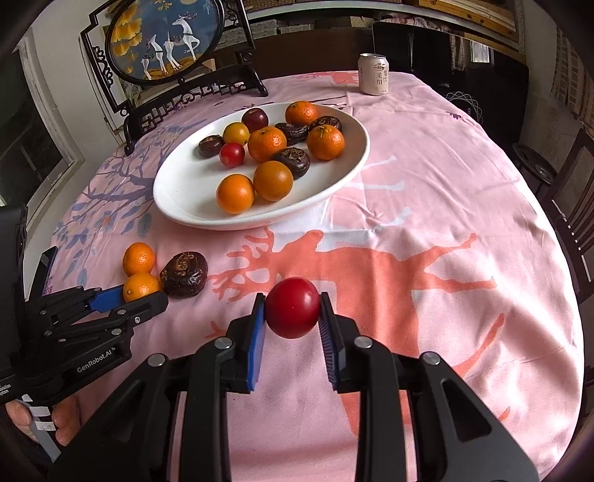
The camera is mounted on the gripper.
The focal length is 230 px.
In this image, the depth of the spot at [140, 285] is roughly 154 millimetres.
Judging by eye, the spot at [347, 343] is 76 millimetres from the camera.
Of the two, the spot at [415, 167] and the spot at [355, 426], the one nearest the camera is the spot at [355, 426].
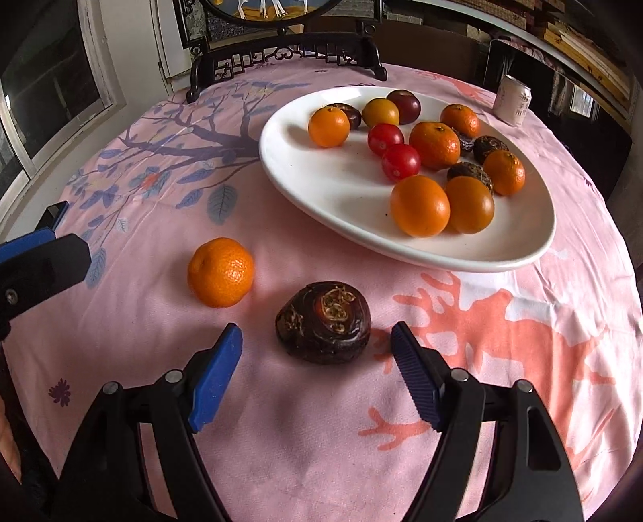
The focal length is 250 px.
In this image, the depth of the spot at [506, 325] is roughly 116 millimetres.
Judging by eye, the spot at [204, 413] is 65 millimetres from the camera.
Of the two, the spot at [157, 82] and the spot at [127, 156], the one nearest the camera is the spot at [127, 156].
